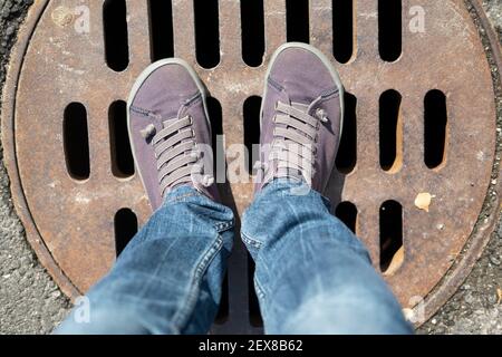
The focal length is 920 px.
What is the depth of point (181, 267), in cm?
106.4
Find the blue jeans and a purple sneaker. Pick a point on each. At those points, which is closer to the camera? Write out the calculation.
Blue jeans: at (283, 270), depth ≈ 105.0 cm
Purple sneaker: at (171, 131), depth ≈ 127.1 cm
Comparison: 105.0 < 127.1
Closer to the camera: blue jeans
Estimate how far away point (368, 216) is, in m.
1.255
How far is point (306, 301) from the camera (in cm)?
98.5
